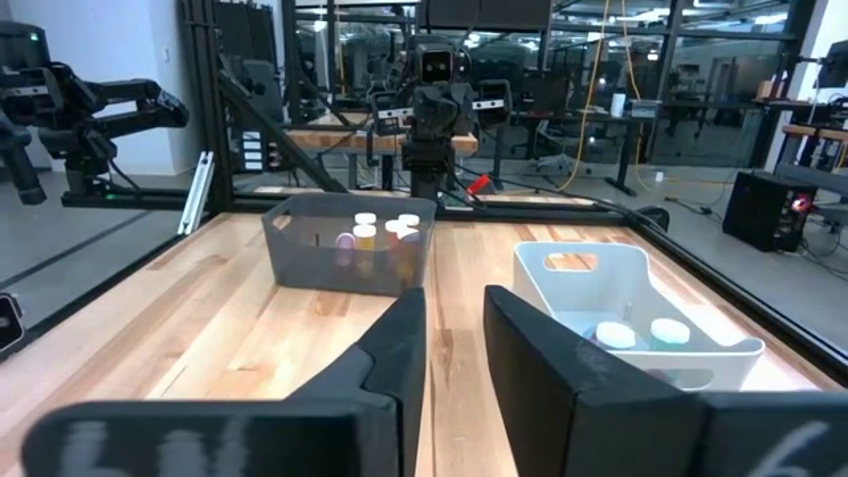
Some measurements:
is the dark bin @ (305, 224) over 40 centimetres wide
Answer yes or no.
No.
